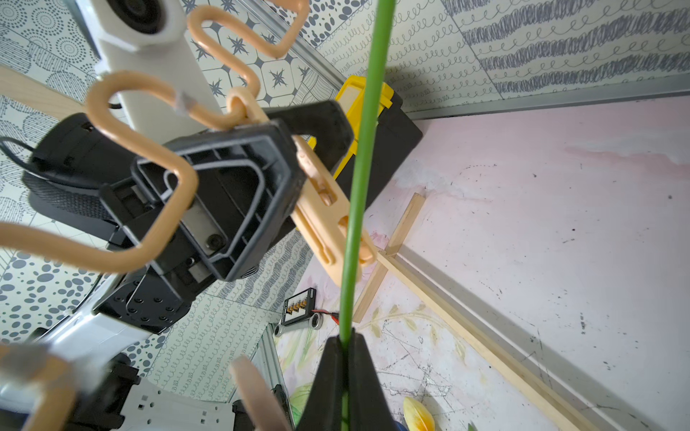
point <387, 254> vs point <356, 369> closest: Point <356, 369>
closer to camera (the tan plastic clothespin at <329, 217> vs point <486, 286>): The tan plastic clothespin at <329, 217>
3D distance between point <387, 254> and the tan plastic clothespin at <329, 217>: 0.408 m
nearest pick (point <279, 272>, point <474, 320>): Point <474, 320>
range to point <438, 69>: 0.472 m
